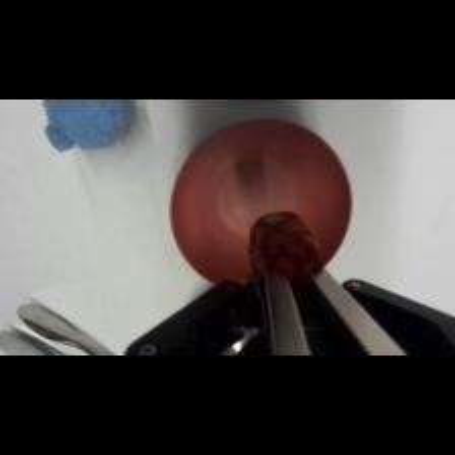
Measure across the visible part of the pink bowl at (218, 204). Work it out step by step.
Actual size ≈ 16.8 cm
Edge pixels: (171, 215), (349, 179)
Size in pixels = √((349 − 171)² + (215 − 179)²) = 182 px
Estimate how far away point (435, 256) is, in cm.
32.0
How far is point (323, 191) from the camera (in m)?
0.255
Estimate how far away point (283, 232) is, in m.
0.126
